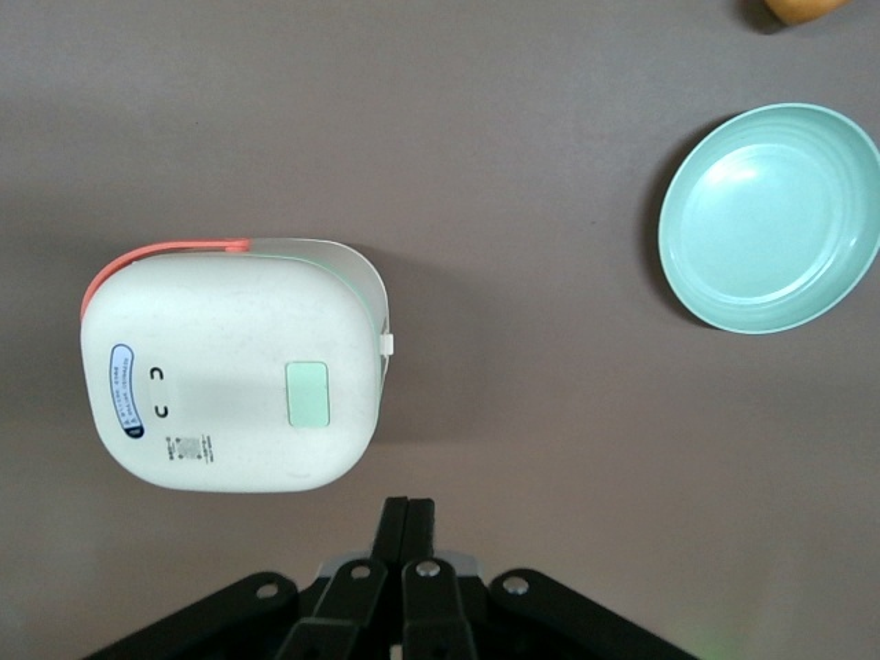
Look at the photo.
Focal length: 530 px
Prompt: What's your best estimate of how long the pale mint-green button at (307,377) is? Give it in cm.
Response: roughly 4 cm

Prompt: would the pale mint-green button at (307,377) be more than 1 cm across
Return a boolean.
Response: true

